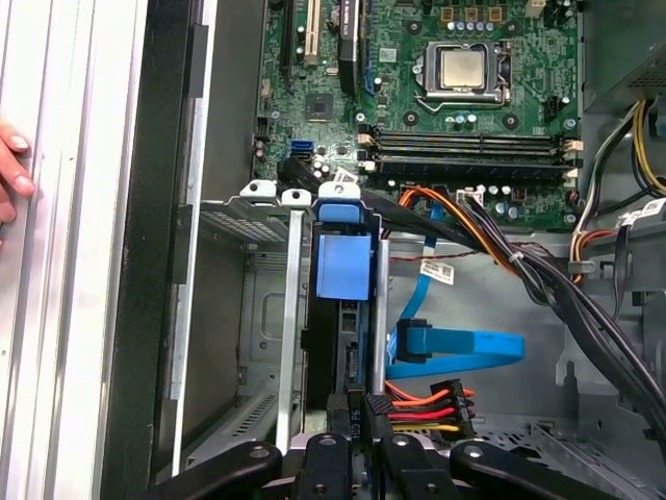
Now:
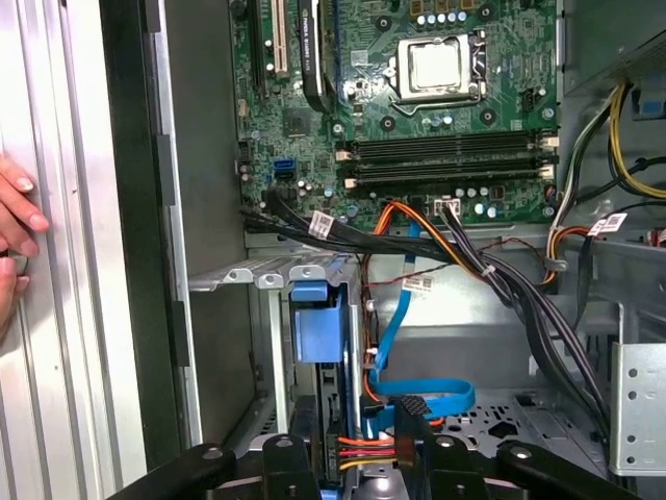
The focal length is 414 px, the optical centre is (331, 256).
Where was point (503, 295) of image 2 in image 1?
[532, 283]
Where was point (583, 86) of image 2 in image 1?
[603, 100]
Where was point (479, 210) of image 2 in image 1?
[500, 210]
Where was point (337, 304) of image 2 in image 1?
[368, 234]
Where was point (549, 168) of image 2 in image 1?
[574, 170]
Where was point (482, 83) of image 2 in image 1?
[506, 89]
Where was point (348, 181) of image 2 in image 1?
[368, 164]
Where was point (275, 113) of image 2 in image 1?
[298, 96]
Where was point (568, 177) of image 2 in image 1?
[590, 187]
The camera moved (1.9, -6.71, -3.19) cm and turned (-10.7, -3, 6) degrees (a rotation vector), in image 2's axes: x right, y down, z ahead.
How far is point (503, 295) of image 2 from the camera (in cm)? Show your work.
Same point in image 1: (532, 283)
Lens distortion: small
Corrected for the turn = (532, 283) rotated by (10.7, 3, -6) degrees = (559, 182)
Disparity in y = 182 - 295 = -113 px
Pixels from centre = 182 - 256 = -74 px
Depth = (focal length × move down - pixels from centre × move ahead) / disparity = (414 × (-6.71) - (-74) × (-3.19)) / (-113) = (-2777.94 - 236.06) / (-113) = -3014 / (-113) = 26.7 cm
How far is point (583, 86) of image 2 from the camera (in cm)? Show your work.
Same point in image 1: (603, 100)
Lens distortion: small
Corrected for the turn = (603, 100) rotated by (10.7, 3, -6) degrees = (641, -39)
Disparity in y = -39 - 86 = -125 px
Pixels from centre = -39 - 256 = -295 px
Depth = (focal length × move down - pixels from centre × move ahead) / disparity = (414 × (-6.71) - (-295) × (-3.19)) / (-125) = (-2777.94 - 941.05) / (-125) = -3718.99 / (-125) = 29.8 cm
